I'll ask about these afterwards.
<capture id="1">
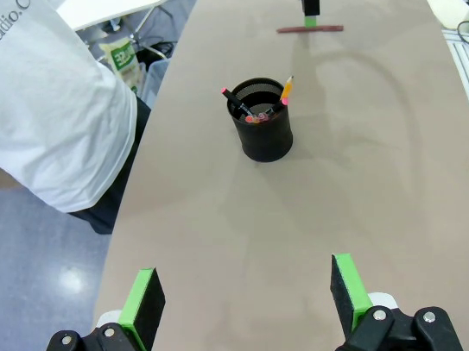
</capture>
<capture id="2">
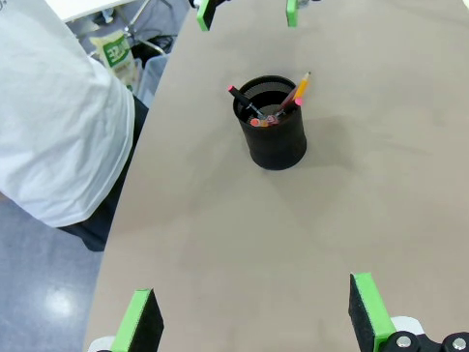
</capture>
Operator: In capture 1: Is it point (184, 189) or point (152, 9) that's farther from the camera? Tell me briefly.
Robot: Given point (184, 189) and point (152, 9), the farther one from the lens is point (152, 9).
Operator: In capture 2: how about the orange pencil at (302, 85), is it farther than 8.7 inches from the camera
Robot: Yes.
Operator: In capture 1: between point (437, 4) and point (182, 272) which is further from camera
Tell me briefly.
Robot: Looking at point (437, 4) and point (182, 272), the one further back is point (437, 4).
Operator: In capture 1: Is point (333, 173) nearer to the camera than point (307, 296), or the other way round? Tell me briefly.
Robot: The nearer to the camera, of point (307, 296) and point (333, 173), is point (307, 296).
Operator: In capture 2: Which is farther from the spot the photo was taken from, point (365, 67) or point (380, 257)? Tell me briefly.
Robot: Out of point (365, 67) and point (380, 257), the one further from the camera is point (365, 67).
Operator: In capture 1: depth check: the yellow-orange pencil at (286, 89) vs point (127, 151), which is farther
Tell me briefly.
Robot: Of the yellow-orange pencil at (286, 89) and point (127, 151), the one sitting further away is point (127, 151).
